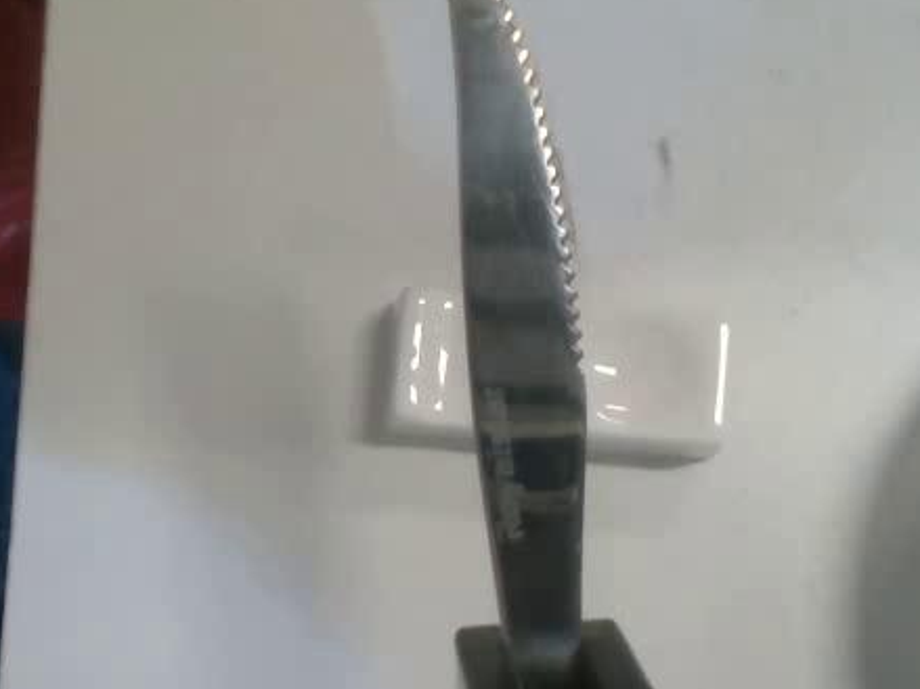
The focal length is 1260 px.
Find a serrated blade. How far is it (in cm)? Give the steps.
Position in the image: (529, 388)
Edge pixels: (469, 335), (575, 326)
Size in the image = √((575 − 469)² + (335 − 326)²) = 106 px
Physical size ≈ 1.3 cm
Distance from the camera = focal length × physical size / size in the image = 1260 × 1.3 / 106 = 15.5 cm
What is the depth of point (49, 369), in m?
0.303
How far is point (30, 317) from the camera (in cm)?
30.5
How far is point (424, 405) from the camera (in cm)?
28.2
